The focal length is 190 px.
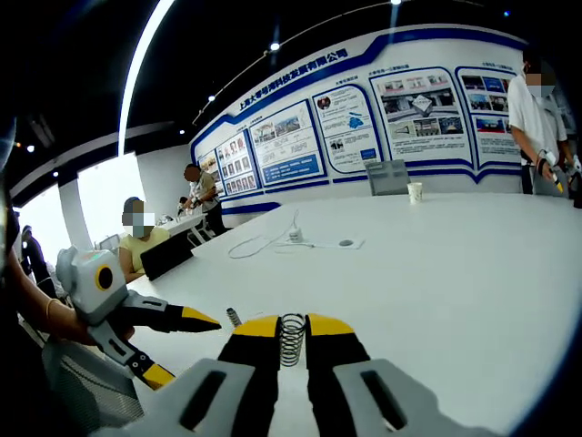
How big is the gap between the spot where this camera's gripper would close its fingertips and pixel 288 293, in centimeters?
25.5

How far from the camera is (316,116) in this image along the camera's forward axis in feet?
6.985

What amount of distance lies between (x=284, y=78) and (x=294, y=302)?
9.248ft

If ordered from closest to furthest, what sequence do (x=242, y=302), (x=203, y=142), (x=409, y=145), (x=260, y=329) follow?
(x=260, y=329)
(x=242, y=302)
(x=409, y=145)
(x=203, y=142)

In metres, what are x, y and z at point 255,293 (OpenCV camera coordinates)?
(-0.086, 0.148, 0.391)

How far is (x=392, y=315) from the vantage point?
23.9 cm

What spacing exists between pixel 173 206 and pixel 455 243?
5.009 meters

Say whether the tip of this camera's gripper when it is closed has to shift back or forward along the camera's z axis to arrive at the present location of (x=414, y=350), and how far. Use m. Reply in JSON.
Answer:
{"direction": "forward", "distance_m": 0.041}

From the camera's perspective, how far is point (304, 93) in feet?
6.752

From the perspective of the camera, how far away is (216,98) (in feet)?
9.792

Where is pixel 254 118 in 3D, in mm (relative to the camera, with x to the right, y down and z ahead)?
(-649, -1712, 2691)

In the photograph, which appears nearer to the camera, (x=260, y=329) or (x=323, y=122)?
(x=260, y=329)

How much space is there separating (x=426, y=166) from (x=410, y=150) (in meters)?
0.243

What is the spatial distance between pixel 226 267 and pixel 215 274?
0.150ft

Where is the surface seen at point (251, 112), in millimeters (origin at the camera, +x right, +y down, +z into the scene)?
(-700, -1833, 2667)

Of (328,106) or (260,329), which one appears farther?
(328,106)

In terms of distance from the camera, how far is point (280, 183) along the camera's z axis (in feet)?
9.566

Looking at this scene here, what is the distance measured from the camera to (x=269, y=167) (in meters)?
2.908

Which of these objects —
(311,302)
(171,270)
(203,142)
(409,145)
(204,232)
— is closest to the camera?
(311,302)

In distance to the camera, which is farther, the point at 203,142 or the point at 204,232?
the point at 203,142

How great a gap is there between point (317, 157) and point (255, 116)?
1.285 meters

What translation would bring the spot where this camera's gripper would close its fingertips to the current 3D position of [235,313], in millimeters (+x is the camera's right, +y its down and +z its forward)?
(-95, 74, 136)

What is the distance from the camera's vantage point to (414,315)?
22.2 cm

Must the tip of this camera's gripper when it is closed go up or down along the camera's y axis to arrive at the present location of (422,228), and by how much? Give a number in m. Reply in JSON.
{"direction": "up", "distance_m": 0.053}

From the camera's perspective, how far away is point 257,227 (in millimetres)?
935

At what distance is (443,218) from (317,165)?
6.795 feet

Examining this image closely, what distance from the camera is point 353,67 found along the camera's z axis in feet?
5.121
